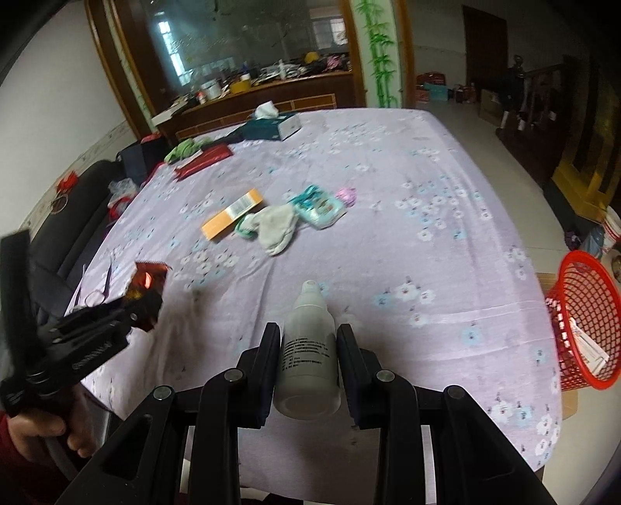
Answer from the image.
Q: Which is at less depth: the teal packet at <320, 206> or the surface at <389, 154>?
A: the teal packet at <320, 206>
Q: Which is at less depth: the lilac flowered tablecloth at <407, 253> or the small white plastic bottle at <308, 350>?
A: the small white plastic bottle
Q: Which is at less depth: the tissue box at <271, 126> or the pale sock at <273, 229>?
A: the pale sock
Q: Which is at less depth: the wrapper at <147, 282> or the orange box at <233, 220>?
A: the wrapper
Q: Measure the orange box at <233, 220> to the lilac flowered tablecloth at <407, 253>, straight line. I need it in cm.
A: 24.8 cm
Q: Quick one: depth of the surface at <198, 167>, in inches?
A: 21.4 in
